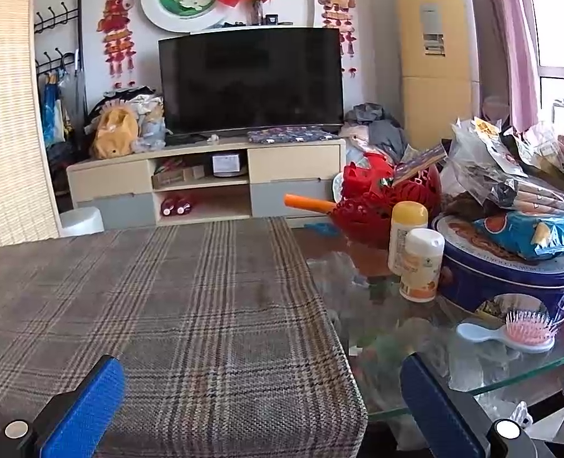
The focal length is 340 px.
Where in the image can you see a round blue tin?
(516, 277)

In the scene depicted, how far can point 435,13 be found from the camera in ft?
4.98

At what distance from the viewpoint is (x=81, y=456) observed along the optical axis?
0.07 m

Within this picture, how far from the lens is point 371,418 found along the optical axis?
0.841 ft

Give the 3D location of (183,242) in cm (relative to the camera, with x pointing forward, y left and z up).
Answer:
(62.6, 18.4, -2.3)

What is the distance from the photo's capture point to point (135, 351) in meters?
0.33

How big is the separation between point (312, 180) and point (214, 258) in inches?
48.78

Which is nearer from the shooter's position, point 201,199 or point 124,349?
point 124,349

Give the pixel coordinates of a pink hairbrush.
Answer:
(510, 332)

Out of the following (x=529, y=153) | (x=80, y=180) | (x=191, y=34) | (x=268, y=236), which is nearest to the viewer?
(x=529, y=153)

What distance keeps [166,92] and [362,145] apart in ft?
3.90

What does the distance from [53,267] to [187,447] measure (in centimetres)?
48.1

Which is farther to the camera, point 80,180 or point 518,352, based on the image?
point 80,180

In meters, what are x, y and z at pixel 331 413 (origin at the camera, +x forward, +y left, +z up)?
(0.247, -0.043, -0.148)

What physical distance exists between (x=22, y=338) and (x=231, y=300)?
29.0 cm

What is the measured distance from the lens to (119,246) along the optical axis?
0.62m

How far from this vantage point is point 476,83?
1.55 metres

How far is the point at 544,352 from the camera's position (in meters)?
0.29

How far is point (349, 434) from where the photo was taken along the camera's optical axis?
24.4cm
